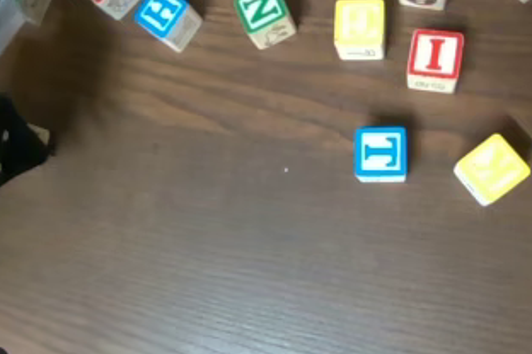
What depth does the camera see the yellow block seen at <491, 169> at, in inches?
12.5
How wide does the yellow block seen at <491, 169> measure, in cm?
3.4
